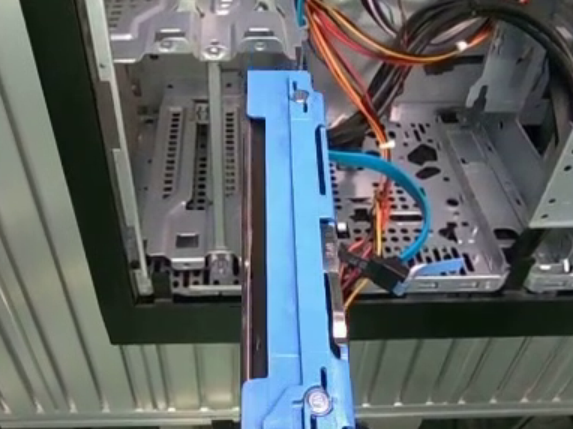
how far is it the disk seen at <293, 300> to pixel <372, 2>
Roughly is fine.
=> roughly 10 inches
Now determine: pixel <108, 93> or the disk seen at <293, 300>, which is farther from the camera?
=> pixel <108, 93>
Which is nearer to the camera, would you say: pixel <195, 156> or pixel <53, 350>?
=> pixel <195, 156>
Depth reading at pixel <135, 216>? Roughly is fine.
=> roughly 11 inches
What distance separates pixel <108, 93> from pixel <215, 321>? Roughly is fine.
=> roughly 6 inches
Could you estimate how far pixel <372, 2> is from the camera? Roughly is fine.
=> roughly 14 inches
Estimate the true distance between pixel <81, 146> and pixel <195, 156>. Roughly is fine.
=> roughly 5 inches
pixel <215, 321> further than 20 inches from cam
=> no
